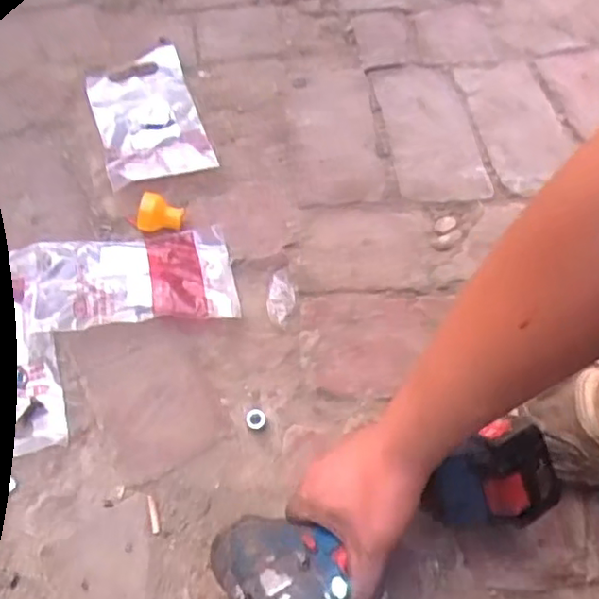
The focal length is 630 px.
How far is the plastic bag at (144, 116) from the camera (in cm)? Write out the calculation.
Endpoints: (160, 43), (209, 169)
True size ≈ 16.4 cm
Apparent size = √((209 − 160)² + (169 − 43)²) = 135 px
Distance from the camera = focal length × true size ÷ apparent size = 630 × 16.4 ÷ 135 = 76.5 cm
